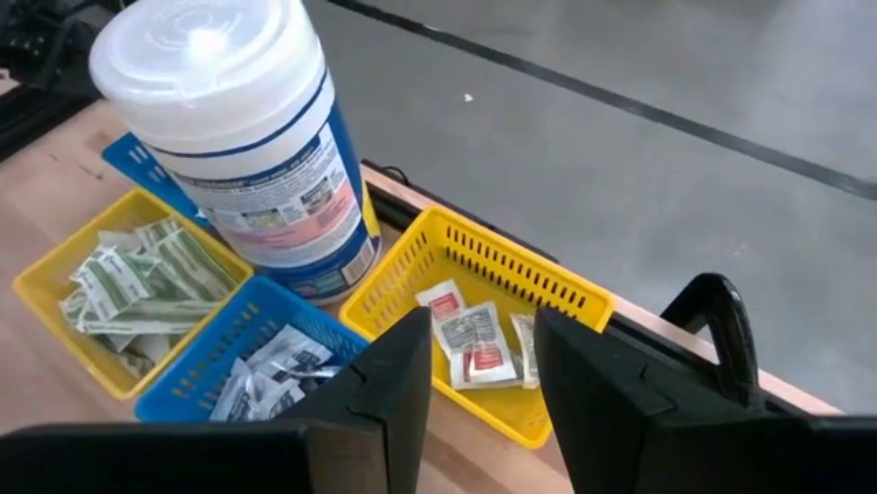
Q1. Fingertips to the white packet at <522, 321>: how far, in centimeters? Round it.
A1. approx 23 cm

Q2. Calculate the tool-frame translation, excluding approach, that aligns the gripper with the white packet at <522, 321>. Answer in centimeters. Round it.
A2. Aligning the claw with the white packet at <522, 321> in the end effector's frame takes 5 cm to the right and 11 cm down.

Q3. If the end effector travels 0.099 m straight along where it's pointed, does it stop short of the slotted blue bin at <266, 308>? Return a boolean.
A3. true

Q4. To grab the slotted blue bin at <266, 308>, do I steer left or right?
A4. Pretty sure it's left.

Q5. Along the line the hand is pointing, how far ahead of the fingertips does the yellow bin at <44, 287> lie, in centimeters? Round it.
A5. Still 21 cm.

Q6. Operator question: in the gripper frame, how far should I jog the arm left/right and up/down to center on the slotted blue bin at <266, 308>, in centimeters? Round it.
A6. It's 14 cm to the left and 10 cm down.

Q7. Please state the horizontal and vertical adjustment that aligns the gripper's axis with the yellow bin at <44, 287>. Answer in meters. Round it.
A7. The sideways and vertical offset from the gripper's axis to the yellow bin at <44, 287> is 0.32 m to the left and 0.09 m down.

